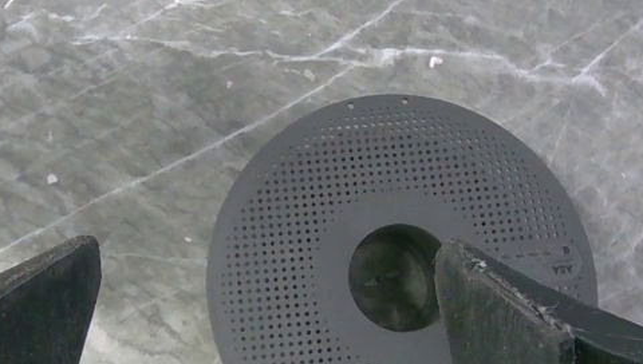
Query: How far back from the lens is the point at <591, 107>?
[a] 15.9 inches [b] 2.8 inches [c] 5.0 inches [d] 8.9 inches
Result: [a]
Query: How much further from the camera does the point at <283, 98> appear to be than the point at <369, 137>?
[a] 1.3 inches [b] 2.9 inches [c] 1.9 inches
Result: [b]
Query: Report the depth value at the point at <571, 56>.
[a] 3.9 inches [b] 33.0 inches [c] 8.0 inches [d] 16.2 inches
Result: [d]
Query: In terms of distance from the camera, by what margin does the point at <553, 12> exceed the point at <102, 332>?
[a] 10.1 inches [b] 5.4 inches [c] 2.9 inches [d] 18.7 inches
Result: [c]
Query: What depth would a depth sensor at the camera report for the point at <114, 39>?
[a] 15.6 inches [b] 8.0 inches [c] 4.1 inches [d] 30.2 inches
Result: [a]
